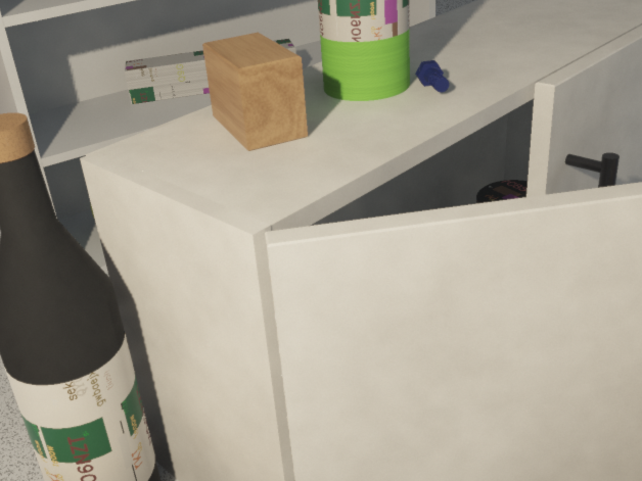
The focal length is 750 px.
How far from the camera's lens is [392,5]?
0.475 metres

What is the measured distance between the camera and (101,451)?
46.7 centimetres

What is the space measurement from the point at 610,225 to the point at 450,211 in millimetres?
77

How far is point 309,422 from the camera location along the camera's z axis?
401mm

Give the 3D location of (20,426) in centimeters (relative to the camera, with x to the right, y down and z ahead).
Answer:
(-25.5, 15.8, 62.1)

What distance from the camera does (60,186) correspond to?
91.6 centimetres

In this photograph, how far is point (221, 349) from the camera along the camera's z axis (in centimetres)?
42.3

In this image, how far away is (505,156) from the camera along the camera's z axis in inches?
33.20

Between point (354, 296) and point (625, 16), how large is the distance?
0.408 metres

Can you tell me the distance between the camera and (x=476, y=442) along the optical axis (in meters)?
0.426

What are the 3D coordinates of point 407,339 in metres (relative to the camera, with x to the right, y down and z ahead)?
(0.044, 0.050, 0.383)

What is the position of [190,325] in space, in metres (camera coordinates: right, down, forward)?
(-0.077, 0.050, 0.437)

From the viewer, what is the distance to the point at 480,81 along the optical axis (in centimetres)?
51.7

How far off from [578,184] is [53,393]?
1.317ft

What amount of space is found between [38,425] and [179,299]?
0.405ft

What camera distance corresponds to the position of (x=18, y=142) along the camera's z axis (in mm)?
387

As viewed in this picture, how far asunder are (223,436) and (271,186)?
0.567 ft
